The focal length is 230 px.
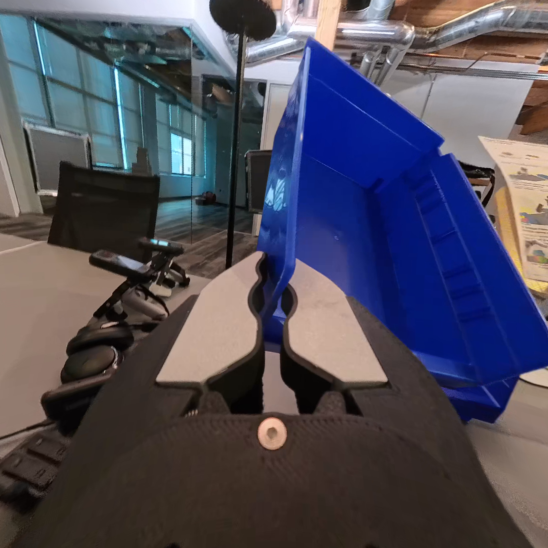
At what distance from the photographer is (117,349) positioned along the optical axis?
42.5 cm

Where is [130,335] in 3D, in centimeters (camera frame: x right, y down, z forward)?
(-27.1, 11.6, 43.5)

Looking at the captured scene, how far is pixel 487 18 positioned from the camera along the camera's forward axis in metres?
2.220

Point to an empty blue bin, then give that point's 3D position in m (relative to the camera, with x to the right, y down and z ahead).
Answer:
[370,237], at (0.125, -0.047, 0.296)

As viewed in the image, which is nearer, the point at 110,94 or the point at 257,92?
the point at 257,92

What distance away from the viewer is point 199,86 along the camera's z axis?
368.9 cm

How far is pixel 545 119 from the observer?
16.246 feet

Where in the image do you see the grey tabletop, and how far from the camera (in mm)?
[35, 290], 609 mm

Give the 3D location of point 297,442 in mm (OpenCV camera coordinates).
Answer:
(5, 35, 48)

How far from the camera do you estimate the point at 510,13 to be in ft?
7.009

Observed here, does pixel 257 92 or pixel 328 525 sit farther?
pixel 257 92

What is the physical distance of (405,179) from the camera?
322mm

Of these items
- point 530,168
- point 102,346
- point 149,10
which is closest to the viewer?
point 102,346

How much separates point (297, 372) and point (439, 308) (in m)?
0.224

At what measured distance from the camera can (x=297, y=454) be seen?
46 mm

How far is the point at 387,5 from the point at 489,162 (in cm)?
304.9

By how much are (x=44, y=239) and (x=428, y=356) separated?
3975mm

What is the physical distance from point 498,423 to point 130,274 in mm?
668

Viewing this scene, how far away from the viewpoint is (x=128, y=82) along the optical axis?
16.383 ft
